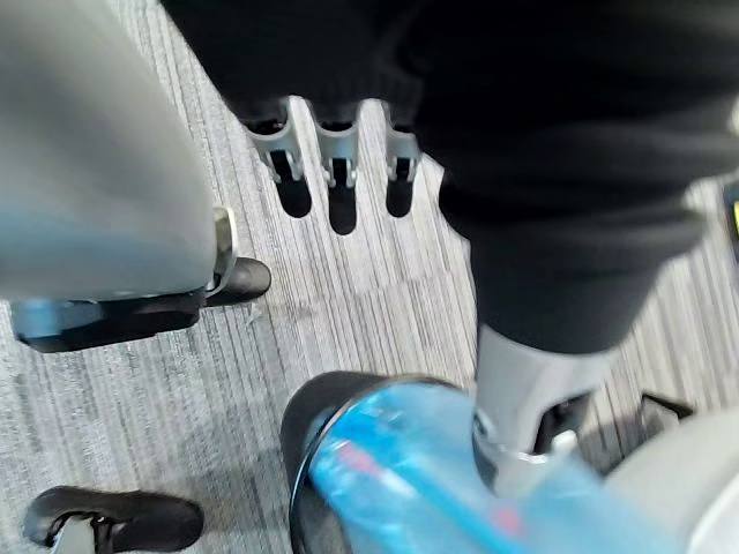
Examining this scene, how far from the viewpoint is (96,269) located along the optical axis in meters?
0.119

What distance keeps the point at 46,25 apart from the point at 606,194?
0.113 meters

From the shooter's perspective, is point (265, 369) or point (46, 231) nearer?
point (46, 231)

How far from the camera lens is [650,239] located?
48 mm

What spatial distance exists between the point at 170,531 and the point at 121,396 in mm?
175

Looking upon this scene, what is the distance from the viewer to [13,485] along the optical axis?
0.387 meters

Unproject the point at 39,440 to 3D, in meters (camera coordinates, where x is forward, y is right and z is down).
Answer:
(0.401, -0.397, 0.180)

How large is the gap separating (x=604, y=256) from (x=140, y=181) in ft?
0.430

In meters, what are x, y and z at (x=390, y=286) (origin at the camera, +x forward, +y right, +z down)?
(0.591, 0.018, 0.001)

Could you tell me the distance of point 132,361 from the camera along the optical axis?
44.2cm

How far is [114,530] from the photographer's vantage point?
1.264 feet

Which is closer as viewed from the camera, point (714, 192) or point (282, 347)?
point (282, 347)

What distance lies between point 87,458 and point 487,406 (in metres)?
0.540

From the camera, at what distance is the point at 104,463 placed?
423 mm

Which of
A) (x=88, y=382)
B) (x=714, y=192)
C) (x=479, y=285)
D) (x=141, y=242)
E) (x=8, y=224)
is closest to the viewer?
(x=479, y=285)

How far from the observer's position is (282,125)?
0.390 ft

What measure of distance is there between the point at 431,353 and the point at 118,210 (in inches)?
21.45

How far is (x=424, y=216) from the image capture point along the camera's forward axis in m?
0.633

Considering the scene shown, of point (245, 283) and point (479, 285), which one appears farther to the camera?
point (245, 283)

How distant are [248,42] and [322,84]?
13 millimetres

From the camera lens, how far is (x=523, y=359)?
0.062 meters

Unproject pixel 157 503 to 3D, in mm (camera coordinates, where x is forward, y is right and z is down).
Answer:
(427, -274, 268)

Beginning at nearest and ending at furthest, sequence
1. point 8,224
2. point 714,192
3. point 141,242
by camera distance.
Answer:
point 8,224 → point 141,242 → point 714,192
